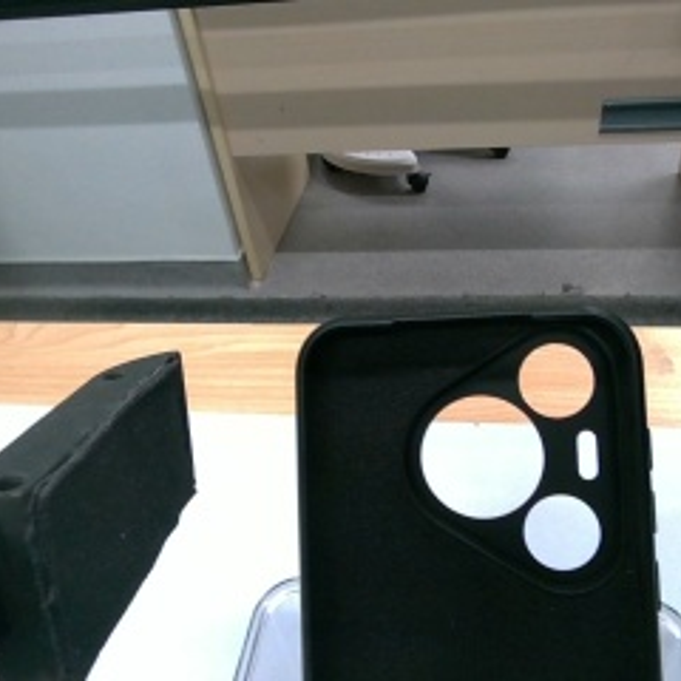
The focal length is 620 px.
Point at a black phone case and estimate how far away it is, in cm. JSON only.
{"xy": [435, 602], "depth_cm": 14.0}
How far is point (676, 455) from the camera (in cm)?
26.0
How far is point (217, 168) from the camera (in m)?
1.359
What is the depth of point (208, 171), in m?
1.354
